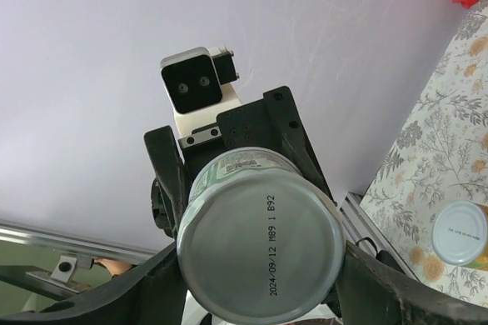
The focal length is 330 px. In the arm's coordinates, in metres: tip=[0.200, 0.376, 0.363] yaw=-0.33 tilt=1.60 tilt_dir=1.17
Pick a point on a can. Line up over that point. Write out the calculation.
Can: at (261, 239)
Spot straight below the gripper: right of the image
Offset right in the image: about 0.023 m, ignoring height (the point only appears left of the landing spot because of the viewpoint)
Offset up in the image: about -0.017 m
Image right, in the arm's axes = (cos(yaw), sin(yaw)) = (cos(-0.33), sin(-0.33)) = (0.946, -0.324)
Image up, in the arm's axes = (-sin(yaw), cos(yaw)) = (0.324, 0.946)
Move = offset right * image right + offset up * image up = 0.023 * (0.946, -0.324) + (-0.017) * (0.324, 0.946) = (0.016, -0.024) m
Target = tip + move = (0.200, 0.376) + (0.016, -0.024) = (0.216, 0.352) m
Distance to move = sqrt(0.016^2 + (-0.024)^2) = 0.029 m
Lined up to begin with (within 0.02 m)? 0.029 >= 0.02, so no
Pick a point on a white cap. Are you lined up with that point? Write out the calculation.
White cap: at (460, 228)
Spot straight below the gripper: right of the image
Offset right in the image: about -0.064 m
Offset up in the image: about 0.143 m
Image right, in the arm's axes = (cos(yaw), sin(yaw)) = (cos(-0.33), sin(-0.33)) = (0.946, -0.324)
Image up, in the arm's axes = (-sin(yaw), cos(yaw)) = (0.324, 0.946)
Move = offset right * image right + offset up * image up = -0.064 * (0.946, -0.324) + 0.143 * (0.324, 0.946) = (-0.014, 0.156) m
Target = tip + move = (0.200, 0.376) + (-0.014, 0.156) = (0.186, 0.532) m
Distance to move = sqrt((-0.014)^2 + 0.156^2) = 0.157 m
Lined up (within 0.02 m)? 0.157 >= 0.02, so no
